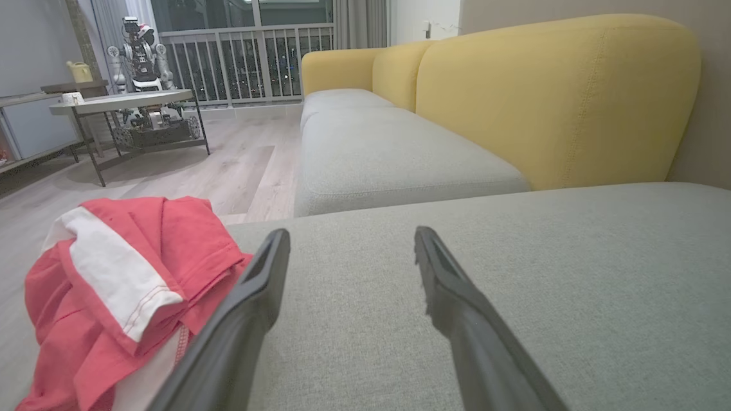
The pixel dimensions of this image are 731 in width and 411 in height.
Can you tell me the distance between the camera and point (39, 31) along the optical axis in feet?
6.339

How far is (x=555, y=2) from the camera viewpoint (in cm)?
101.7

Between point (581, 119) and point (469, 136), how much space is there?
425mm

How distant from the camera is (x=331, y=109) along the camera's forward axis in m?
1.519

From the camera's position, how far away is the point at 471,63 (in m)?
1.021

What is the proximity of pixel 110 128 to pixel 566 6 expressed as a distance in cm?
265.1

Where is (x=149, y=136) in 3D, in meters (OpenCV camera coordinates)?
(-1.590, -0.506, 2.188)

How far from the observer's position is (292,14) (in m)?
3.009

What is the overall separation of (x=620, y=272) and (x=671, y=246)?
10.8 centimetres

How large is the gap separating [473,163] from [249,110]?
9.697ft

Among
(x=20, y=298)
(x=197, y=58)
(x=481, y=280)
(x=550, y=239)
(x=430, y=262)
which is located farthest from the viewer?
(x=197, y=58)

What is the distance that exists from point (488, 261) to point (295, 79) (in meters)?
3.315

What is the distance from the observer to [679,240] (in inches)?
15.85

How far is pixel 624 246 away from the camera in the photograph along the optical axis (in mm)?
392

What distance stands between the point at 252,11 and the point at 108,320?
11.553ft

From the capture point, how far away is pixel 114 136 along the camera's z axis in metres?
2.050

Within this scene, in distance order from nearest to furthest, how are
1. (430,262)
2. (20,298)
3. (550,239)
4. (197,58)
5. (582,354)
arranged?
(430,262) < (582,354) < (550,239) < (20,298) < (197,58)

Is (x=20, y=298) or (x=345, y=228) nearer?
(x=345, y=228)

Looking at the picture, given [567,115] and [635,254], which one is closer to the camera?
[635,254]

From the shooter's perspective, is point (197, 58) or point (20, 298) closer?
point (20, 298)

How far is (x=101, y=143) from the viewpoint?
2116 mm

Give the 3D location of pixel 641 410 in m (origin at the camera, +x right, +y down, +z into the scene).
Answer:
(0.196, 0.146, 0.230)

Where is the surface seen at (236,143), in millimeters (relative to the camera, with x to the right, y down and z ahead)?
(-967, -465, 2295)
